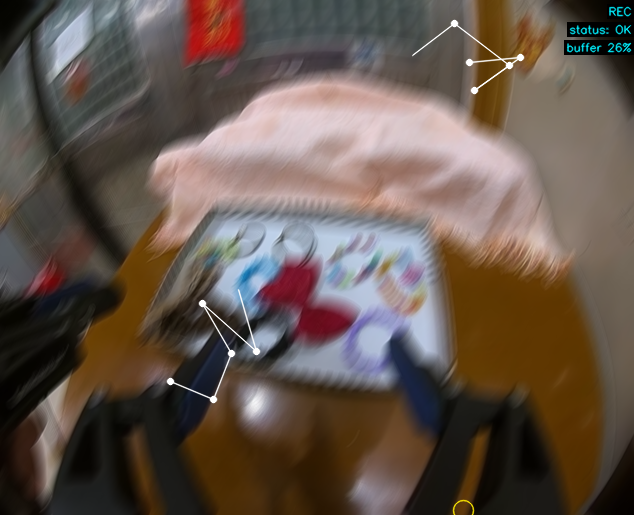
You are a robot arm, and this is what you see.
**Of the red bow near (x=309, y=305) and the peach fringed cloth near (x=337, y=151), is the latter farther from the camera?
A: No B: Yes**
B

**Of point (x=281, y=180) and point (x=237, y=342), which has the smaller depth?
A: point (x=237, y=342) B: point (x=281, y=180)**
A

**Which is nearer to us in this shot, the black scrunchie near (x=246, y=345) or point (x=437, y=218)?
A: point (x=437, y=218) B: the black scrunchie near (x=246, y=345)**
B

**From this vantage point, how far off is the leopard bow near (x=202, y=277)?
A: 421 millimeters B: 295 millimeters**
B

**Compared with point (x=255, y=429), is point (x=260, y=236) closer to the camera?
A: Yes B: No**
B

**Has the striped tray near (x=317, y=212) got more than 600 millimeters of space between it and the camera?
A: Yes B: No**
B

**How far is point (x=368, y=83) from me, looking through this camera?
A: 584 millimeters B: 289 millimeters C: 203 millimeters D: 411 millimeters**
D

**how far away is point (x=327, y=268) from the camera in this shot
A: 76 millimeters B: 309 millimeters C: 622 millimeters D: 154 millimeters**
B

